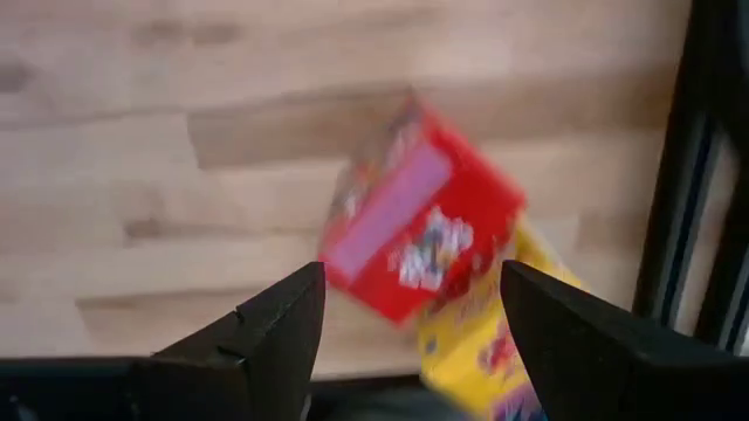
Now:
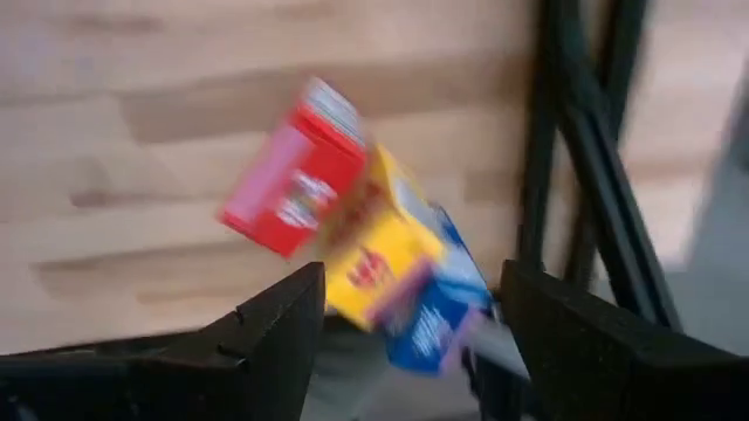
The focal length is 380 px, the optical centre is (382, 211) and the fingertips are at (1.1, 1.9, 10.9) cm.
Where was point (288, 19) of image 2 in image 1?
[385, 28]
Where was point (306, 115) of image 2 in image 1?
[447, 133]
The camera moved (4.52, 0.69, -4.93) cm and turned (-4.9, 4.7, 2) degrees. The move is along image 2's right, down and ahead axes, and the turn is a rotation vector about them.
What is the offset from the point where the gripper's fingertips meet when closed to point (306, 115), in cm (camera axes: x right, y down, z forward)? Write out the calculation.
Same point in image 1: (447, 133)
Lens distortion: small
With the camera's turn undone = (447, 133) rotated by (4.9, -4.7, -2) degrees = (413, 98)
Shift in x = 413 - 306 = 107 px
Pixels from centre = 413 - 382 = 31 px
Depth = (focal length * move right - pixels from centre * move ahead) / shift = (380 * 4.52 - 31 * (-4.93)) / 107 = (1717.6 - (-152.83)) / 107 = 1870.43 / 107 = 17.5 cm
Right of the camera = (x - centre x) * depth / focal length = (306 - 382) * 17.5 / 380 = -3.5 cm
Down from the camera = (y - centre y) * depth / focal length = (115 - 211) * 17.5 / 380 = -4.4 cm
From the fingertips = (right, down, depth) - fingertips = (-3.5, -4.4, 17.5) - (1.1, 1.9, 10.9) = (-4.6, -6.3, 6.6) cm
Is that point where the fingertips would close? no
